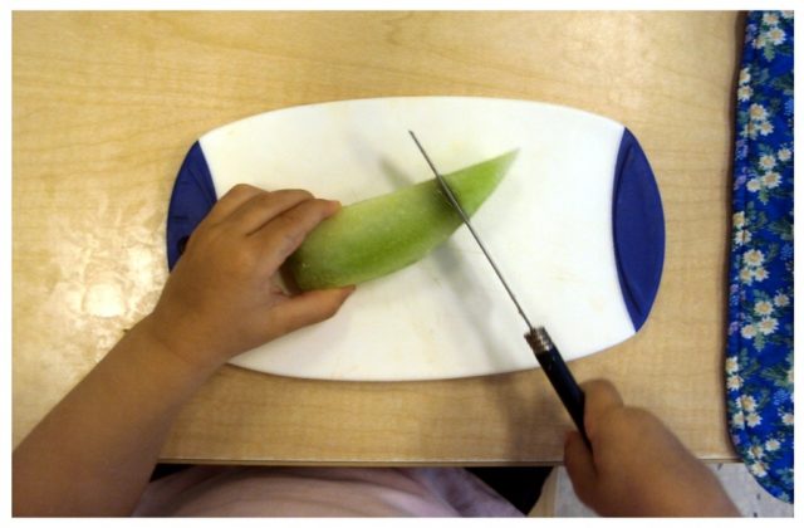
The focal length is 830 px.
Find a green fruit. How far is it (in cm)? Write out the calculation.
Position in the image: (390, 229)
Endpoints: (294, 277), (515, 156)
Apparent size = sqrt((515 - 294)**2 + (277 - 156)**2) = 252 px
True size ~ 13.4 cm
Distance from the camera = focal length * true size / apparent size = 830 * 13.4 / 252 = 44.1 cm
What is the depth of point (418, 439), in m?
0.454
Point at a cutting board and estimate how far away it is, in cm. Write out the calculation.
Position in the image: (454, 289)
Endpoints: (171, 199), (661, 255)
Apparent size = sqrt((661 - 171)**2 + (255 - 199)**2) = 493 px
True size ~ 27.7 cm
Distance from the camera = focal length * true size / apparent size = 830 * 27.7 / 493 = 46.6 cm
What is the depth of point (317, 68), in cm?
48.1
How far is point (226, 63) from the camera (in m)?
0.481
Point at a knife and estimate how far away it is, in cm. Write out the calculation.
Position in the image: (534, 332)
Endpoints: (411, 131), (589, 448)
Apparent size = sqrt((589 - 411)**2 + (448 - 131)**2) = 364 px
True size ~ 18.5 cm
Distance from the camera = focal length * true size / apparent size = 830 * 18.5 / 364 = 42.2 cm
